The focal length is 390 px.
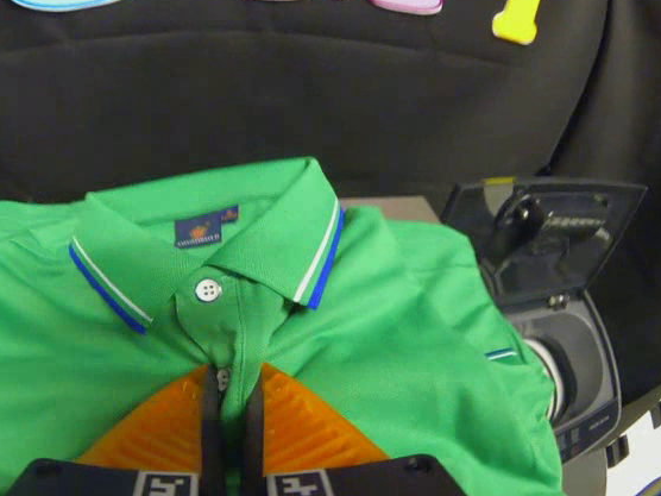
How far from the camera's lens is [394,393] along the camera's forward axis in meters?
0.147

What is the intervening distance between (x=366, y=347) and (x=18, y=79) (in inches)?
27.23

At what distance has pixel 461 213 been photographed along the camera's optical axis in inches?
13.16

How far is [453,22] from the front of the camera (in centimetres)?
60.4

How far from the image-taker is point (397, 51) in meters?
0.628

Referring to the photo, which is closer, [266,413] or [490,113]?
[266,413]

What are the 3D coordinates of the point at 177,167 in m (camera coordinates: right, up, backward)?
(-0.285, 0.175, -0.680)

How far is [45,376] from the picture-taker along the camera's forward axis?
0.420 feet

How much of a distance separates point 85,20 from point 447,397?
67.8cm

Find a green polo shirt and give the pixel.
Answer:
(25,356)

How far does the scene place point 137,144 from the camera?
0.615 m

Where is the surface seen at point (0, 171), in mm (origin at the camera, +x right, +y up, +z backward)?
(-635, 163, -546)

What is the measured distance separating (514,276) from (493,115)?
0.526 m

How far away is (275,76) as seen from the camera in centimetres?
60.2

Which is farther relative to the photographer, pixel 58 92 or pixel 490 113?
pixel 490 113

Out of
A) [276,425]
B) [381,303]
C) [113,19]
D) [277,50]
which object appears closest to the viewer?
[276,425]

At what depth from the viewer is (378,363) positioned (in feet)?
0.525

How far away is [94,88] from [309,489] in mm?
685
